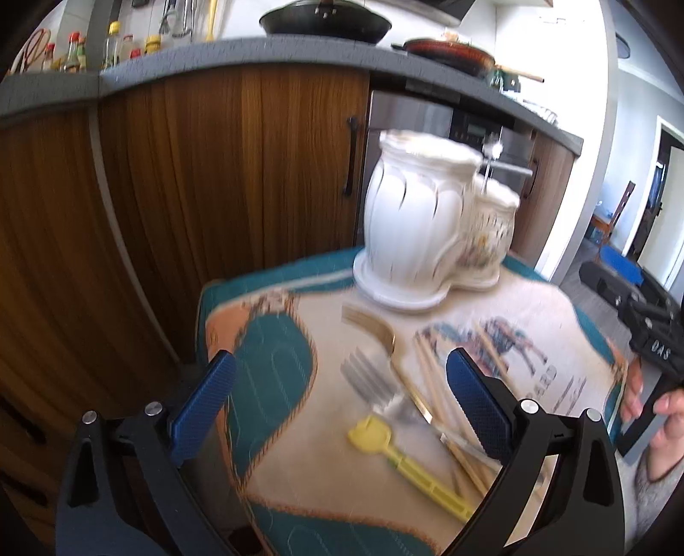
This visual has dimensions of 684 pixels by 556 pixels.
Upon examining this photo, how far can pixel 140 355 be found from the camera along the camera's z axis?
38.2cm

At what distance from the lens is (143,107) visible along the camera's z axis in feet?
0.816

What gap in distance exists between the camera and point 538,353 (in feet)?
0.676

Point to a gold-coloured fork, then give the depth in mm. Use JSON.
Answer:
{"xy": [379, 338], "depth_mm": 218}

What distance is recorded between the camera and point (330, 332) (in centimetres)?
22.0

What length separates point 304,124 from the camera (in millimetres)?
375

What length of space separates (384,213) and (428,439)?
167 millimetres

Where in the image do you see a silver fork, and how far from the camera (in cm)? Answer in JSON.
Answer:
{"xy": [376, 385], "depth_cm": 18.5}

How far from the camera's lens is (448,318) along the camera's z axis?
0.799ft

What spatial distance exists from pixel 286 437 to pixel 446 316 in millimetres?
185

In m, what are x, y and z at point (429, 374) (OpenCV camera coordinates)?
(0.073, 0.075, 0.194)

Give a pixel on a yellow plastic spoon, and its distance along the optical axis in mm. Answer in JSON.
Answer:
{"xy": [406, 466], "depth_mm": 130}

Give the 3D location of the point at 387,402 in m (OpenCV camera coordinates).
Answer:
(0.035, 0.088, 0.173)

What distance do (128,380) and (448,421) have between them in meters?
0.454

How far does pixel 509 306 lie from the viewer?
0.862 feet

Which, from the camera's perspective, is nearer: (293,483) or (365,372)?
(293,483)

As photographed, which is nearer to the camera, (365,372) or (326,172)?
(365,372)

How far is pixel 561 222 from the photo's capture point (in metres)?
0.859

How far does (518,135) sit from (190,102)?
79.2cm

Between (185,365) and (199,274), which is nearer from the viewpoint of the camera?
(199,274)
